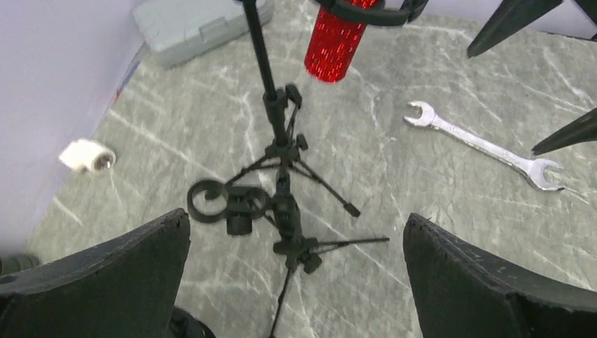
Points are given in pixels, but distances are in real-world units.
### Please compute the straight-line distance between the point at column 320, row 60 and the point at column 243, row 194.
131 millimetres

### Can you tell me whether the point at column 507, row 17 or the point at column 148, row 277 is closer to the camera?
the point at column 148, row 277

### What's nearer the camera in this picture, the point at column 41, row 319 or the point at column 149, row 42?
the point at column 41, row 319

